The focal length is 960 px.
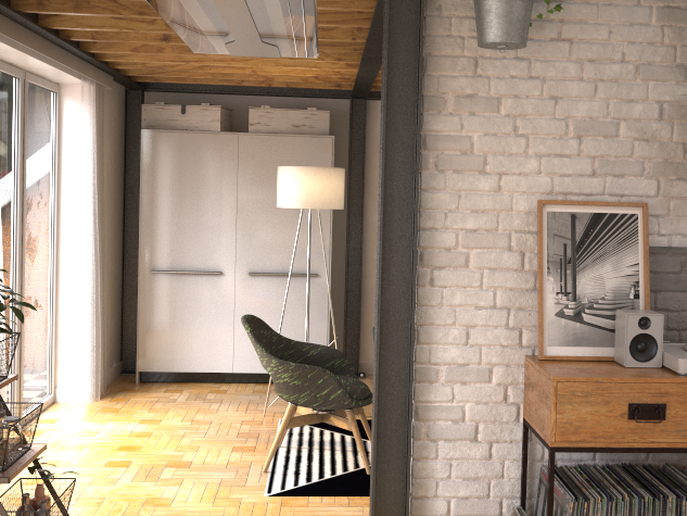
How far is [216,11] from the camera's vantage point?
1579 millimetres

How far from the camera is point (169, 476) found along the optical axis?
17.3 feet

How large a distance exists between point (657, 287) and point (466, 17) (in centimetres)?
123

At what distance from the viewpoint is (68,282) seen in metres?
6.98

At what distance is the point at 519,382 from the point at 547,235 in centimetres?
56

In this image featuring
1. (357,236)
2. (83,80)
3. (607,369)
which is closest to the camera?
(607,369)

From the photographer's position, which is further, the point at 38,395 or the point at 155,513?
the point at 38,395

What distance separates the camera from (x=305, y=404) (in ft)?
17.6

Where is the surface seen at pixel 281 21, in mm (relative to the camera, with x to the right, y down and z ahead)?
(-105, -405, 1644)

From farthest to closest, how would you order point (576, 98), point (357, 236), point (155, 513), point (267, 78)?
1. point (357, 236)
2. point (267, 78)
3. point (155, 513)
4. point (576, 98)

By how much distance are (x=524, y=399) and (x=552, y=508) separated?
492 millimetres

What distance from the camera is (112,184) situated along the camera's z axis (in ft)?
25.1

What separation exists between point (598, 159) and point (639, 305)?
0.56 m

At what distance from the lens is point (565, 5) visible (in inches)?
137

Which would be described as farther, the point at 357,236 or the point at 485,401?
the point at 357,236

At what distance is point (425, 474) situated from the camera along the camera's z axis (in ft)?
11.8

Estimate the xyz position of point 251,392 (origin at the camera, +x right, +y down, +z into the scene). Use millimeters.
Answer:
(-703, 1031, 7475)

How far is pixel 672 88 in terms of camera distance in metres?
3.51

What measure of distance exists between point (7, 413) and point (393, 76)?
224 centimetres

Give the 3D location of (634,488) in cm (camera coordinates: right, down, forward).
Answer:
(99, 79, 325)

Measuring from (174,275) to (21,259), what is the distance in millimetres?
1659

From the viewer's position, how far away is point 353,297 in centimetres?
820

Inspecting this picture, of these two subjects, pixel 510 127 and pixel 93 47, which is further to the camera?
pixel 93 47
